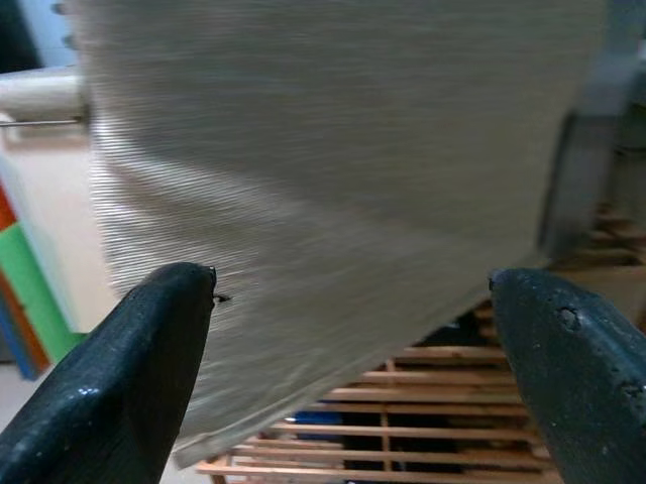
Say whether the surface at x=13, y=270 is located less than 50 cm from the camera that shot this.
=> no
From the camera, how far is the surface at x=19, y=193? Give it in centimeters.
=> 90
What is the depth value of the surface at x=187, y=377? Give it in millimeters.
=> 83
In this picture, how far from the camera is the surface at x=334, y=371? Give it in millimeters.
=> 249
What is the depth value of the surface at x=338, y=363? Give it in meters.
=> 0.25
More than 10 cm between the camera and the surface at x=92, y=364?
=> no
